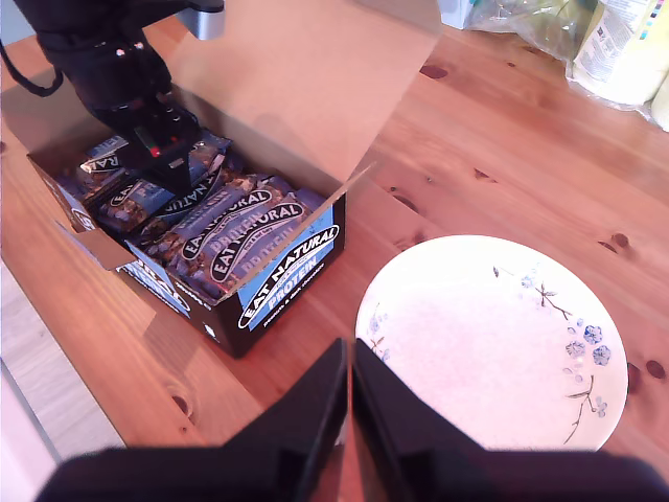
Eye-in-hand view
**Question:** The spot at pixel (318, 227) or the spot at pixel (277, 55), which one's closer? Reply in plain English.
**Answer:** The spot at pixel (318, 227) sits closer.

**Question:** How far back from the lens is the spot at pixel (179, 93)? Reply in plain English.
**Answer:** 46.3 centimetres.

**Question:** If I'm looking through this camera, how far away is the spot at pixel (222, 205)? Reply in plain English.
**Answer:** Looks like 40.9 centimetres.

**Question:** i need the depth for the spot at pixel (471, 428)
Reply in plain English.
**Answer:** About 34.1 centimetres.

